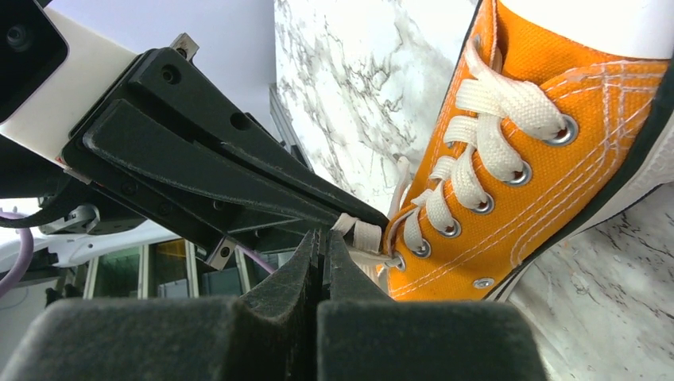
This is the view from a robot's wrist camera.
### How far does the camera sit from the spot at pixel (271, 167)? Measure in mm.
approximately 148 millimetres

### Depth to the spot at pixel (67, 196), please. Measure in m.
approximately 0.203 metres

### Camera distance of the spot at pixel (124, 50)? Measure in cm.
approximately 14.8 centimetres

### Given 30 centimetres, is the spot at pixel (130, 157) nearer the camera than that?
yes

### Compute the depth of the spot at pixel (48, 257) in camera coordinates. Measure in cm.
approximately 39.5 centimetres

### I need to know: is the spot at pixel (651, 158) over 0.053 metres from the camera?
yes

